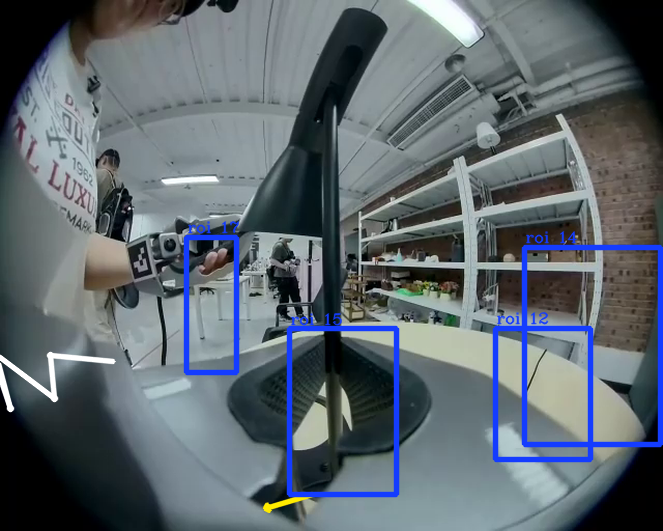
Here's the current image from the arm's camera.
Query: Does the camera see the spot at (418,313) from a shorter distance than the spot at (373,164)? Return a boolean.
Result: True
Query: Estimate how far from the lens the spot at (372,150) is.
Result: Depth: 2.24 metres.
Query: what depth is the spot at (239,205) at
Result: 4.54 metres, roughly.
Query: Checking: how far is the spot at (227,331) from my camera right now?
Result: About 1.90 metres.
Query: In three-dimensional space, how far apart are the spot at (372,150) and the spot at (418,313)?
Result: About 2.72 metres apart.
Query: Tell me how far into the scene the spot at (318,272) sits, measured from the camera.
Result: Estimated at 2.15 metres.
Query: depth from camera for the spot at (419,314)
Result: About 2.12 metres.
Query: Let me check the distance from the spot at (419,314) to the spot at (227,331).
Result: approx 2.84 metres
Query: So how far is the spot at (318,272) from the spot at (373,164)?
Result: Around 2.27 metres.
